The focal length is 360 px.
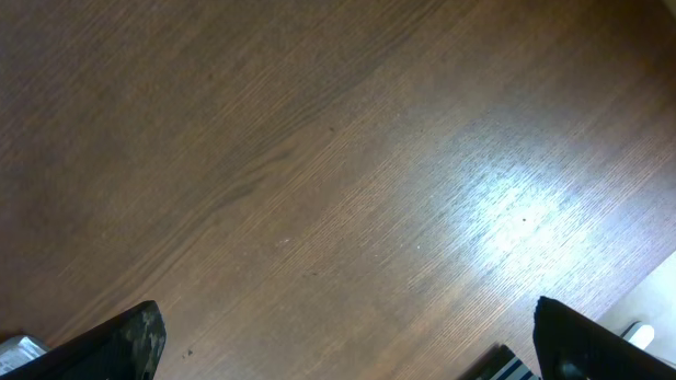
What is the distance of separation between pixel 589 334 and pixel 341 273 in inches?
11.89

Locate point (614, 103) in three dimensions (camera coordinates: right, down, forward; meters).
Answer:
(0.287, -0.090, 0.368)

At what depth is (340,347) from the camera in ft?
1.235

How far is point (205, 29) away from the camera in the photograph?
320mm

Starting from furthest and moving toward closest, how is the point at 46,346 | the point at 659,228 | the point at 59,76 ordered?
the point at 659,228 → the point at 46,346 → the point at 59,76

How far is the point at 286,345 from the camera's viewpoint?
37.0cm

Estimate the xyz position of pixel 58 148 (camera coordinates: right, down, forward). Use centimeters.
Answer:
(-25.6, -3.8, 32.1)

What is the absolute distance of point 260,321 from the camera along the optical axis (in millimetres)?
363

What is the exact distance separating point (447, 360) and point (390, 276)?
0.122 m

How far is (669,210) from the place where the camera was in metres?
0.394

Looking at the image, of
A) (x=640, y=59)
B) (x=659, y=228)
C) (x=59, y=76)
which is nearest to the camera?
(x=59, y=76)

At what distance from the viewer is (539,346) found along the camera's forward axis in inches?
3.38

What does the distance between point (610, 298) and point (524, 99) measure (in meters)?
0.252

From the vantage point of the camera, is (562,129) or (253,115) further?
(562,129)

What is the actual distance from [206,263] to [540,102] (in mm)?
373

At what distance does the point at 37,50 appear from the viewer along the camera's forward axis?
30.8 centimetres

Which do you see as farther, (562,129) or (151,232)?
(562,129)

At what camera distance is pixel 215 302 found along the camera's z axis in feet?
1.167

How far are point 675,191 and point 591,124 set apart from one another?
0.130 meters

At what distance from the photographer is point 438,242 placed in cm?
37.1

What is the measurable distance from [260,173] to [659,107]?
1.379 ft

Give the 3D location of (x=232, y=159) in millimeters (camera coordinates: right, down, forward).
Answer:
(-100, -29, 338)
